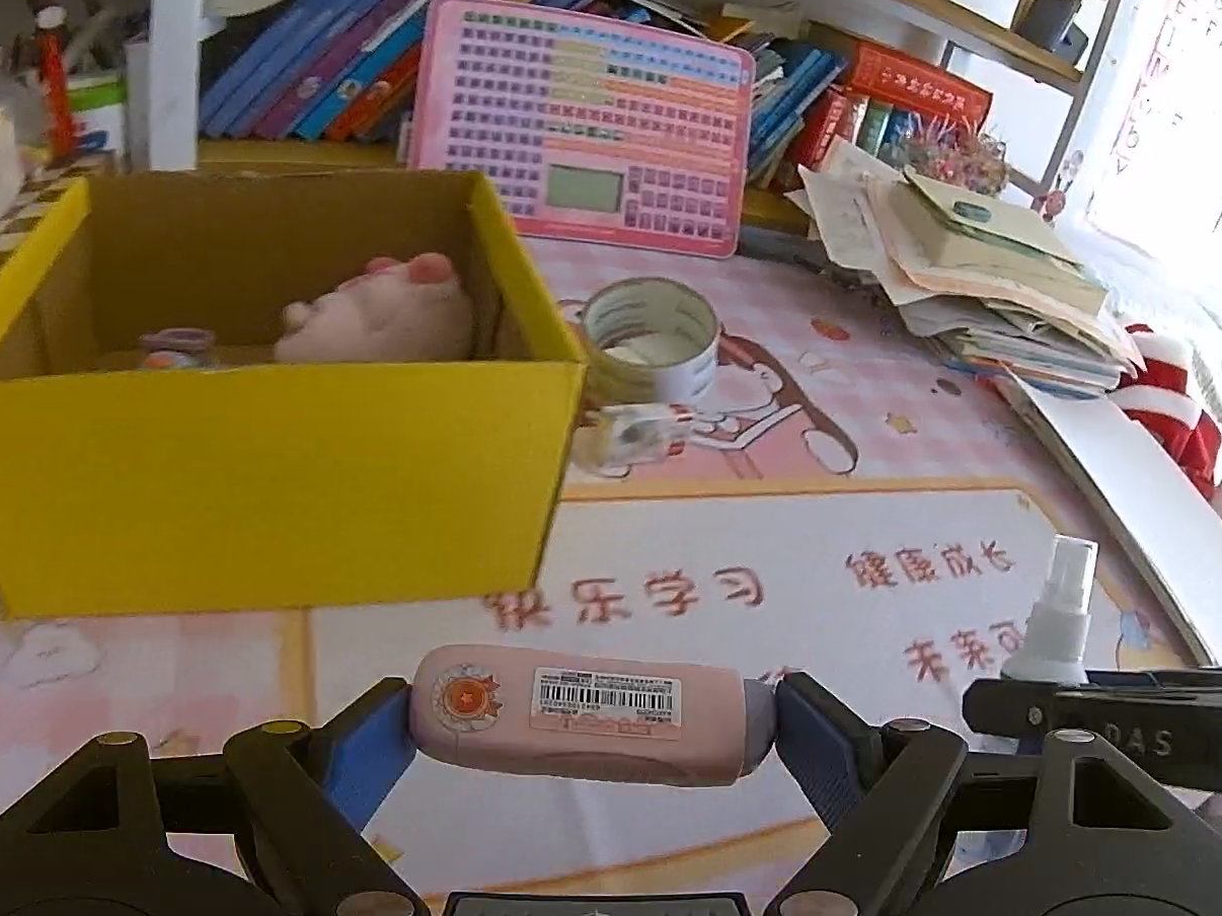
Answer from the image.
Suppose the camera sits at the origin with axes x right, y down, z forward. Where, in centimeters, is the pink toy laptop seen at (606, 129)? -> (0.6, -34.6, 63.0)
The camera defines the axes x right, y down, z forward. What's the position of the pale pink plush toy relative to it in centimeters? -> (-10.2, -9.9, 36.3)
